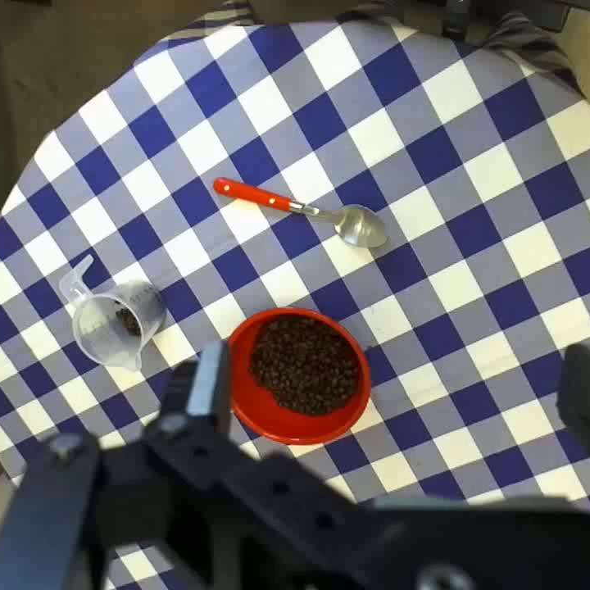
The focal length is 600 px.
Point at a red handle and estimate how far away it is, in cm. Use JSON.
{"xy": [233, 189], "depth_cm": 64.8}
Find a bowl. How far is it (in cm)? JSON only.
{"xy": [288, 427], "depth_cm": 68.1}
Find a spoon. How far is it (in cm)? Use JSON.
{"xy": [357, 222], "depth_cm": 60.8}
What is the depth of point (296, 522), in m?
0.09
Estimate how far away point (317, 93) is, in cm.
60.3
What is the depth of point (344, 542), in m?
0.08
